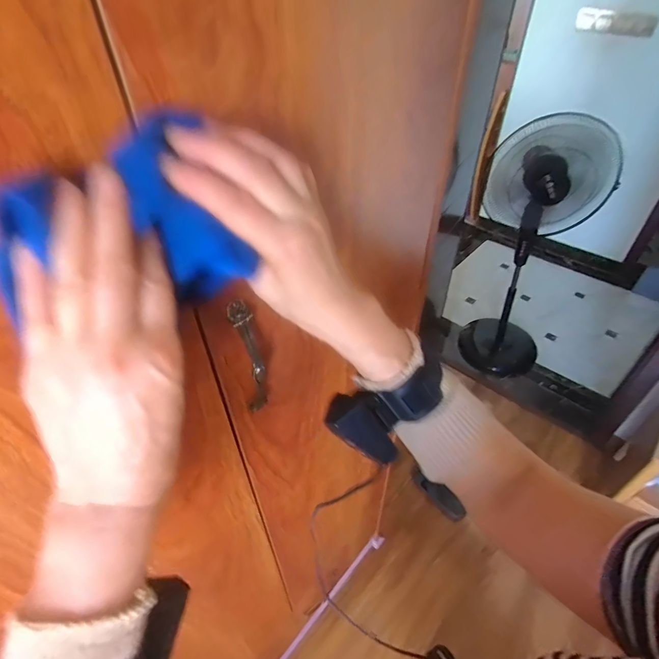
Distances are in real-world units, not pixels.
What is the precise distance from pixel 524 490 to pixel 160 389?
0.28 metres

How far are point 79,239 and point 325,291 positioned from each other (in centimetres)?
14.0

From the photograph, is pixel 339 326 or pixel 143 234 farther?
pixel 339 326

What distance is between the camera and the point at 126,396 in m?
0.20

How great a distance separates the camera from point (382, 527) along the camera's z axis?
1.45 m

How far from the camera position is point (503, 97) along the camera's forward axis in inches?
93.55

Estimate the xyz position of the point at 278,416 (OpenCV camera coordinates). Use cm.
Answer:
(-6.1, 10.5, 47.9)

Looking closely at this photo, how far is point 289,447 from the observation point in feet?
1.79

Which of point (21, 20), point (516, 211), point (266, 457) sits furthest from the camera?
point (516, 211)

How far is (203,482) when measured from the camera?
41.4cm

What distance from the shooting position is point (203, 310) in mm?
315

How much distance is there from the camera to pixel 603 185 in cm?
119.2

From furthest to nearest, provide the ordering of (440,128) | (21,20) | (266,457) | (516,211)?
(516,211), (266,457), (440,128), (21,20)

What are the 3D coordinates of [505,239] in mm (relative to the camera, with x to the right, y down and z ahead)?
(1170, -599, 2653)

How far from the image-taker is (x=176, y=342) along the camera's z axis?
0.22 metres

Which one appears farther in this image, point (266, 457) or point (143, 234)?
point (266, 457)

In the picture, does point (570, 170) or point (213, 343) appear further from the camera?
point (570, 170)

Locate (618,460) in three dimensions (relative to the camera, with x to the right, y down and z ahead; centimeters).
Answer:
(115.4, 52.3, 160.1)

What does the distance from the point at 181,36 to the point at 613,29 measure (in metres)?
2.43

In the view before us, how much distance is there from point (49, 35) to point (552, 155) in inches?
60.28

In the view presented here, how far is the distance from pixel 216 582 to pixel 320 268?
537 millimetres

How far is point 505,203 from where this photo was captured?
143.0 centimetres

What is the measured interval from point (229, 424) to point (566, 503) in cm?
29.9
